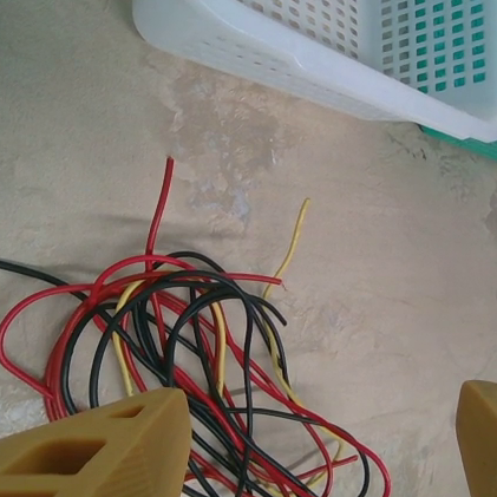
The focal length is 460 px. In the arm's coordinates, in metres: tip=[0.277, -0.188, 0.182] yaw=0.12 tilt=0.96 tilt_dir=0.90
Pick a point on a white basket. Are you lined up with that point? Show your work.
White basket: pixel (358, 34)
Going straight down, the gripper lands at: (68, 350)
Error right in the image ≈ 0.193 m
Error up in the image ≈ 0.238 m
Image right, in the arm's axes = (cos(yaw), sin(yaw)) = (cos(0.12), sin(0.12)) = (0.993, 0.120)
Image up, in the arm's axes = (-sin(yaw), cos(yaw)) = (-0.120, 0.993)
Move = error right × image right + error up × image up = 0.193 × (0.993, 0.120) + 0.238 × (-0.120, 0.993) = (0.163, 0.259) m
Goal = tip + move = (0.277, -0.188) + (0.163, 0.259) = (0.440, 0.071) m
Distance to move = √(0.163² + 0.259²) = 0.306 m
Lined up (within 0.02 m)? 0.306 ≥ 0.02, so no
